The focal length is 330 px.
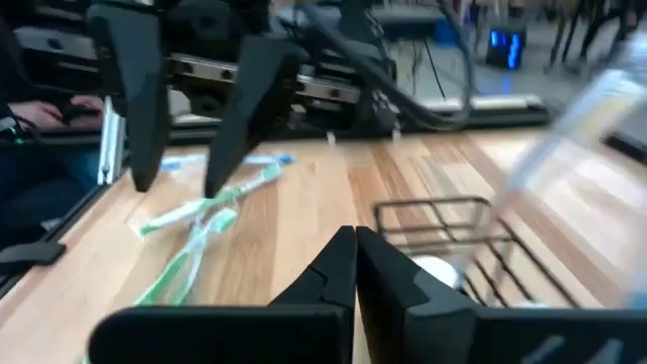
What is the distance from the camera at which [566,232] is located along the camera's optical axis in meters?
0.329

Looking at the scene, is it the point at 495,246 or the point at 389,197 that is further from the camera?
the point at 389,197

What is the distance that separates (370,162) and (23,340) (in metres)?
0.399

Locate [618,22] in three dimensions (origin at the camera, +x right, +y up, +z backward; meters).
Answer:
(3.272, 1.776, -3.612)

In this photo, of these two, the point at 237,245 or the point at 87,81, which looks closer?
the point at 87,81

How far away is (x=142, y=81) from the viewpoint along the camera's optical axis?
0.136m

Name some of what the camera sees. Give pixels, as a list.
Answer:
- caddy (455, 243)

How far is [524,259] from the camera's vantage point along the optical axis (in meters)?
0.298

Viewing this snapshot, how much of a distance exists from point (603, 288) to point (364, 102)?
10.10 inches

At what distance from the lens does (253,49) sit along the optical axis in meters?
0.152

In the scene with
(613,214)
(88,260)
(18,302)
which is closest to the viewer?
(18,302)

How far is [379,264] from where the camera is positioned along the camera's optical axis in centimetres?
7.5

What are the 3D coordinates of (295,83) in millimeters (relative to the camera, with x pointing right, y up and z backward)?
(-14, 52, -170)

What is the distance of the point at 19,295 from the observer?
0.916ft

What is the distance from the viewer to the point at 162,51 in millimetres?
144

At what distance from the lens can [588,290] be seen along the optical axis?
0.266 meters

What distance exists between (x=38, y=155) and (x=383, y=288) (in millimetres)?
669

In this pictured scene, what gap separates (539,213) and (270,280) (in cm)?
29.7
